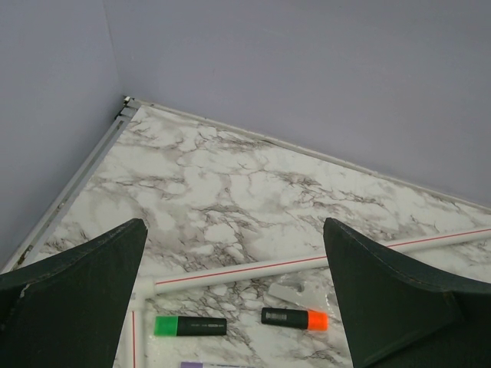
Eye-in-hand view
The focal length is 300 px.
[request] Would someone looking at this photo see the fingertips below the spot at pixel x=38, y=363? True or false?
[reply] False.
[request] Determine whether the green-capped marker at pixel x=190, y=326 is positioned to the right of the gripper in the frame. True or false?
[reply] false
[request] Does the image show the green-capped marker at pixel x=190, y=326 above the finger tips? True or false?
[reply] False.
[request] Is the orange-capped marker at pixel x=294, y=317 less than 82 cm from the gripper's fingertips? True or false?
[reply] true
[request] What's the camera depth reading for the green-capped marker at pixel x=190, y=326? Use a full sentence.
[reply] The camera's distance to the green-capped marker at pixel x=190, y=326 comes out to 43.5 cm.
